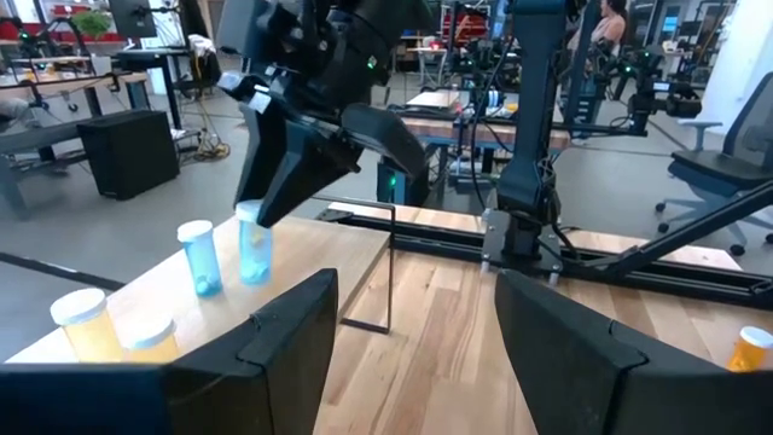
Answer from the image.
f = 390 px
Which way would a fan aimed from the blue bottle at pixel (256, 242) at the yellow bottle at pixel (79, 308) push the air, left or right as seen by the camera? Left.
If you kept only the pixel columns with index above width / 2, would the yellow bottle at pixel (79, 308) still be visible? No.
